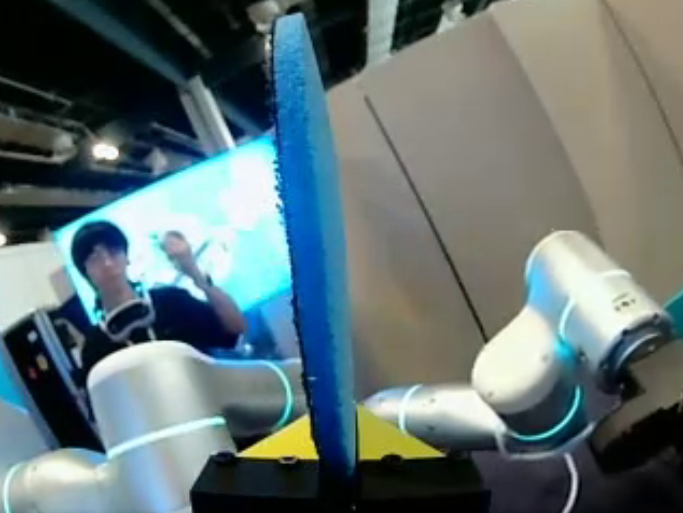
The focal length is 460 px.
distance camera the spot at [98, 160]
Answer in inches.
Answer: 220.7
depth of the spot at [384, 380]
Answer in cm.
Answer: 218.2
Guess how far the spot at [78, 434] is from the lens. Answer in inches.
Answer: 87.2
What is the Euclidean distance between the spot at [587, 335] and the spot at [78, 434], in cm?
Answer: 274.5
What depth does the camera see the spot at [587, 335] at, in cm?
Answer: 37.1
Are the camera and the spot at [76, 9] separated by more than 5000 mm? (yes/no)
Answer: no
